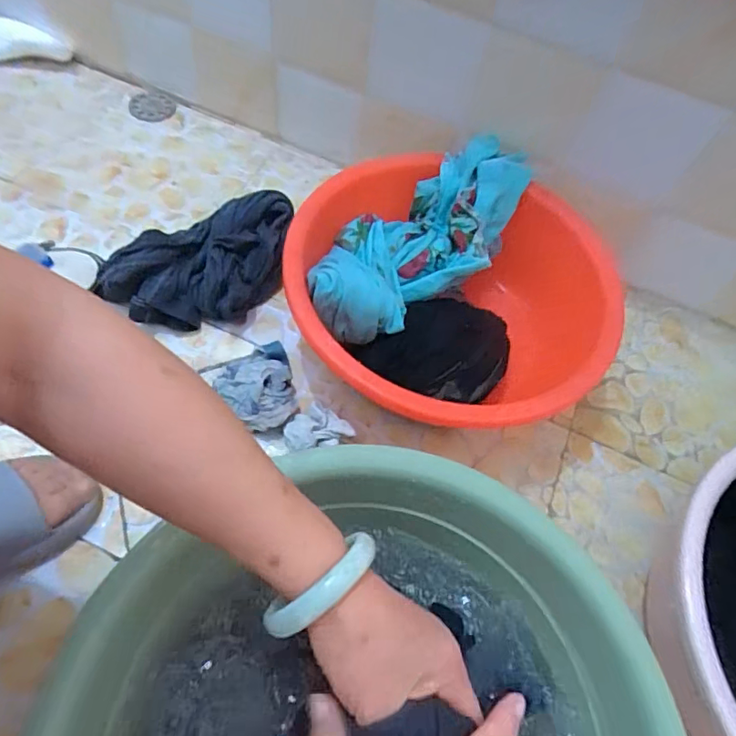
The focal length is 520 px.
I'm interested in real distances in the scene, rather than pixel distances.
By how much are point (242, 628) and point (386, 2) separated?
0.69 metres

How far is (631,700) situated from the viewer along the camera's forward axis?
0.40m

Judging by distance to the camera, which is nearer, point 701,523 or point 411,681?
point 411,681

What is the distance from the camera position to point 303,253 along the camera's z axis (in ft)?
1.99

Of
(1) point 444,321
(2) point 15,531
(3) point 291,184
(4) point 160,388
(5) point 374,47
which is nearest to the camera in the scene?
(4) point 160,388

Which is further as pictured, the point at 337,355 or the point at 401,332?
the point at 401,332

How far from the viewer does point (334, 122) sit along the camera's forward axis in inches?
30.05

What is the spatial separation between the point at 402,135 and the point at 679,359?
0.53 m

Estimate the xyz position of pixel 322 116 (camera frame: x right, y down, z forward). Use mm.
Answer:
(-67, -369, 755)

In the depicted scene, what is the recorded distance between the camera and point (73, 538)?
53.0 cm

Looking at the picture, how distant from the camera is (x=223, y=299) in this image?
0.66 metres

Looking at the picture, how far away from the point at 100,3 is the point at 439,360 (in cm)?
68.5

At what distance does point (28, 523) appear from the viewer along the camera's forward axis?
0.50 meters

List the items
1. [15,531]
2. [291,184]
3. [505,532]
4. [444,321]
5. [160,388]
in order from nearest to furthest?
[160,388] < [505,532] < [15,531] < [444,321] < [291,184]

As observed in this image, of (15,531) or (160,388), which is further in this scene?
(15,531)

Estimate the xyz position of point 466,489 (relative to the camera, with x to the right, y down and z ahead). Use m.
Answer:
(0.087, 0.107, 0.452)

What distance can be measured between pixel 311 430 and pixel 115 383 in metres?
0.35

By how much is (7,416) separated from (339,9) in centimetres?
64.9

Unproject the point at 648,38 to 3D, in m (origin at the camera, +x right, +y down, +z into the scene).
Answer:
(0.374, -0.440, 0.688)

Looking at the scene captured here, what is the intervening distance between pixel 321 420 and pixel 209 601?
22.4cm

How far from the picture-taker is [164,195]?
74.4 cm

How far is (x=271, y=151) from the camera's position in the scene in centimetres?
81.8

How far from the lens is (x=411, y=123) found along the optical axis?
2.504 ft
